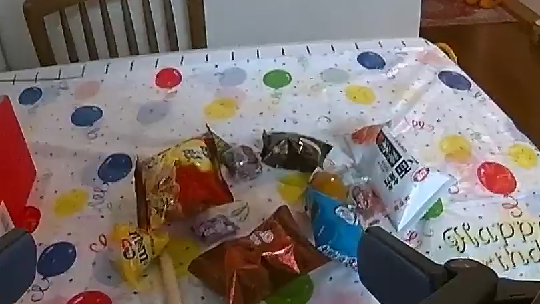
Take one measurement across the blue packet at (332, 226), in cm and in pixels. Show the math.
True span ≈ 4.2 cm
Edges: (321, 252), (343, 203)
Apparent span = √((343 - 321)² + (252 - 203)²) = 54 px
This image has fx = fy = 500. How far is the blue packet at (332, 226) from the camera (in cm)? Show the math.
Distance from the camera = focal length × true span / apparent span = 500 × 4.2 / 54 = 38.9 cm
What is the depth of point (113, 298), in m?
0.399
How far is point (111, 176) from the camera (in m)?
0.538
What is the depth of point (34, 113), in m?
0.679
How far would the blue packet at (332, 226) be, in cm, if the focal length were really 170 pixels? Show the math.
Distance from the camera = focal length × true span / apparent span = 170 × 4.2 / 54 = 13.2 cm
